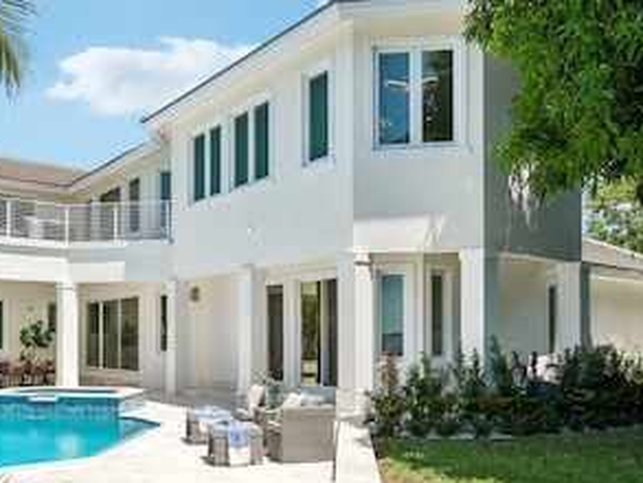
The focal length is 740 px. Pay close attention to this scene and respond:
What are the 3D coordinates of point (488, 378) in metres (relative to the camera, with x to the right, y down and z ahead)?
(3.23, 2.74, 14.79)

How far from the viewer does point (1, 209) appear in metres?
20.4

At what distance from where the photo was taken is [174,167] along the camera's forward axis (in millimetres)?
20824

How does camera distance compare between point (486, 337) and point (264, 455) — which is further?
point (486, 337)

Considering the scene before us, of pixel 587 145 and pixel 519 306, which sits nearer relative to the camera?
pixel 587 145

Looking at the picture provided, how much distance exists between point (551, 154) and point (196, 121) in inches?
434

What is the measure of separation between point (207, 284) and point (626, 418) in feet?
38.8

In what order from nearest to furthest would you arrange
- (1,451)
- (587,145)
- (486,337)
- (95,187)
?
(587,145)
(1,451)
(486,337)
(95,187)

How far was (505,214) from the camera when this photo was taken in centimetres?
1577

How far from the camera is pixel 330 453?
10440 millimetres

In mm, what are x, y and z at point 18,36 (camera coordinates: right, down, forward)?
(-2229, -1494, 5365)

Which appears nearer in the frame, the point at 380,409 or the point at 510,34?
the point at 510,34

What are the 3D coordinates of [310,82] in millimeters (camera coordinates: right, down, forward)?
(-314, -3377, 16515)

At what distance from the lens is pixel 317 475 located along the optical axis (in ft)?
30.6

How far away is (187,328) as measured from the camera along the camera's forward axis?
69.1ft

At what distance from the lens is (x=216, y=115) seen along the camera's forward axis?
759 inches

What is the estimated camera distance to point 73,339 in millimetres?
20999

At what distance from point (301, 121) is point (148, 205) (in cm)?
722

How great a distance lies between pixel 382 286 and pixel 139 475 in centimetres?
813

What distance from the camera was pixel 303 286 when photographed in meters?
17.9

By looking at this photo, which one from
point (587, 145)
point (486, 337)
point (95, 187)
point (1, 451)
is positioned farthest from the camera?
point (95, 187)

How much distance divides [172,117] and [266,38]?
472cm

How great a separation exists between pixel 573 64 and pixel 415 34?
16.5 ft
